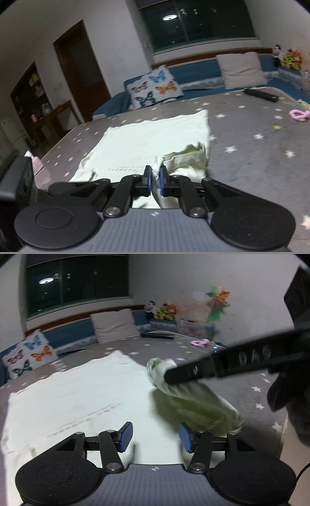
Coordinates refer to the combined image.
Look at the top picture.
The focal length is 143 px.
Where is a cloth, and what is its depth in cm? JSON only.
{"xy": [147, 135], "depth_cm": 44.8}
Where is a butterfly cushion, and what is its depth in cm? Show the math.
Location: (153, 87)
Endpoints: (131, 102), (174, 79)
Size in pixels = √((174 − 131)² + (102 − 79)²) = 49 px
True size ≈ 60.8 cm
Depth = focal length × true size / size in pixels = 143 × 60.8 / 49 = 177.4 cm
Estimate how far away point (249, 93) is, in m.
0.481
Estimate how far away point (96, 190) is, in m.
0.077
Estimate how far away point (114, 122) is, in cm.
65.1
